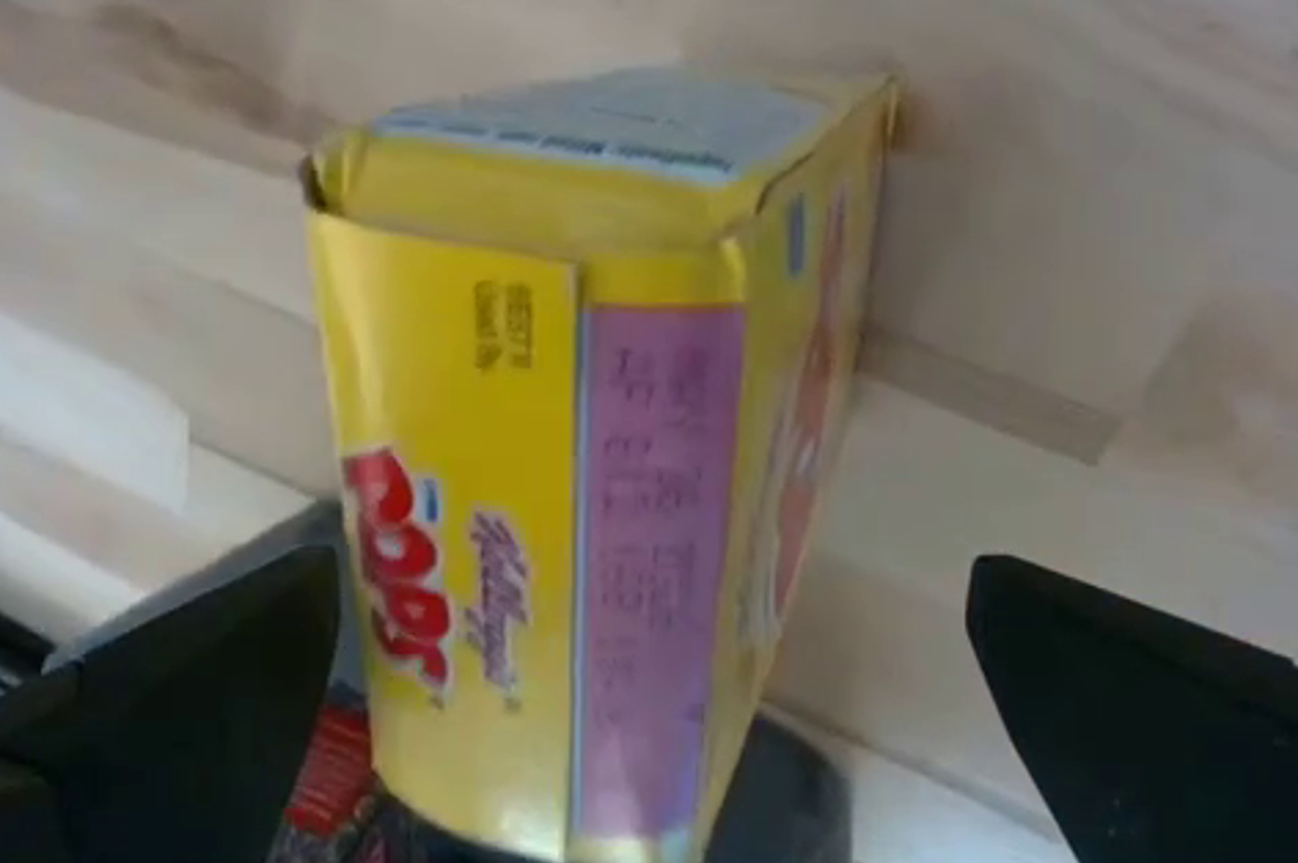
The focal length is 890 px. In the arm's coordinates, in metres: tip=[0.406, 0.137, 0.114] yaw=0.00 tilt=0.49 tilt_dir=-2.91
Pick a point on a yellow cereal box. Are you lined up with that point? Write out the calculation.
Yellow cereal box: pixel (589, 234)
Spot straight below the gripper: (659, 587)
Error right in the picture ≈ 0.004 m
Error up in the picture ≈ 0.050 m
Picture right, in the arm's axes = (cos(yaw), sin(yaw)) = (cos(0.00), sin(0.00)) = (1.000, 0.000)
Picture up, in the arm's axes = (-sin(yaw), cos(yaw)) = (0.000, 1.000)
Move = error right · picture right + error up · picture up = 0.004 · (1.000, 0.000) + 0.050 · (0.000, 1.000) = (0.004, 0.050) m
New position = tip + move = (0.406, 0.137) + (0.004, 0.050) = (0.410, 0.187) m
Distance to move = √(0.004² + 0.050²) = 0.050 m
Lined up (within 0.02 m)? 0.050 ≥ 0.02, so no
